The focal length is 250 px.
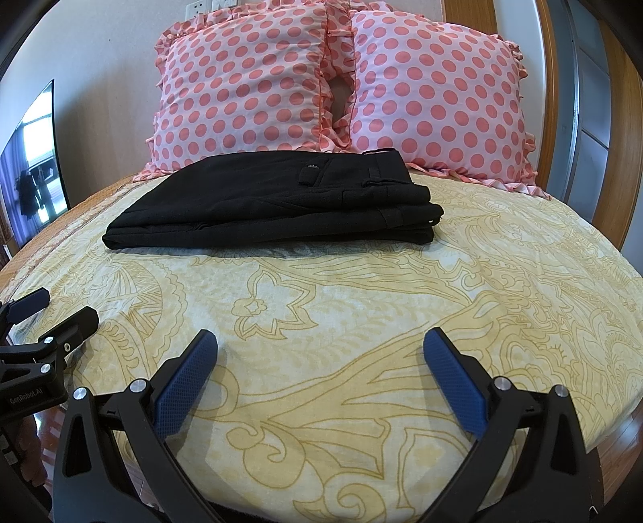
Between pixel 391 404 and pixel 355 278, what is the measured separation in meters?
0.085

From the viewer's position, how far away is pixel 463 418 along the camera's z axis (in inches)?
2.47

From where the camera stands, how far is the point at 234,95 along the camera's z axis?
39.3 centimetres

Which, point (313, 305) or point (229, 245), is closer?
point (313, 305)

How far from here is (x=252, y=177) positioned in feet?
0.889

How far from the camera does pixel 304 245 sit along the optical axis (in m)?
0.189

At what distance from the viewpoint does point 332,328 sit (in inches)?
4.88

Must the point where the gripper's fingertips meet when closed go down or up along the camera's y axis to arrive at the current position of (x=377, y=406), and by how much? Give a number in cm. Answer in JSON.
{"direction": "down", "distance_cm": 2.2}

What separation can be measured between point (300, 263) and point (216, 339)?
0.268 feet

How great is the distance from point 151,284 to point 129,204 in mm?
274

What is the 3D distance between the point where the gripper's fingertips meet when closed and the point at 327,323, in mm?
6

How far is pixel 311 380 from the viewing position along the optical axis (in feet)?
0.324

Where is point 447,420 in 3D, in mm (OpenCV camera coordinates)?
(51, 65, 77)

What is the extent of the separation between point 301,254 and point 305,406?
11.2 centimetres

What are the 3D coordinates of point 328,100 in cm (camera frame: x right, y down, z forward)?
(1.4, -34.5, 44.9)

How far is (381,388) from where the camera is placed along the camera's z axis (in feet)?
0.309

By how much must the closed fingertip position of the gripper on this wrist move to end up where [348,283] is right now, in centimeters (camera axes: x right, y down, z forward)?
(1.6, -2.4, 2.3)

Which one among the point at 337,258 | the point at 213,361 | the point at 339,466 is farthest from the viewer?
the point at 337,258

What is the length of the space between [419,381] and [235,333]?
9.3cm

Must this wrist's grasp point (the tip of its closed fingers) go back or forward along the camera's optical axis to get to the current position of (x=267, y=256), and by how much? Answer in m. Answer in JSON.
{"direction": "forward", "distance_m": 0.048}

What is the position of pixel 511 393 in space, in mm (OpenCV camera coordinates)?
(60, 41, 53)

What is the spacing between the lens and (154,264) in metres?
0.171

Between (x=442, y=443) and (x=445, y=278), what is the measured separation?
11.0 cm

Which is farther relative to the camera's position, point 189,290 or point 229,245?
point 229,245

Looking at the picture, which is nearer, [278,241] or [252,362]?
[252,362]

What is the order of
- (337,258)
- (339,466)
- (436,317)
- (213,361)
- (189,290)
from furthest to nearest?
(337,258), (189,290), (436,317), (213,361), (339,466)

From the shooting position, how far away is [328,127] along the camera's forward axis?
0.438m
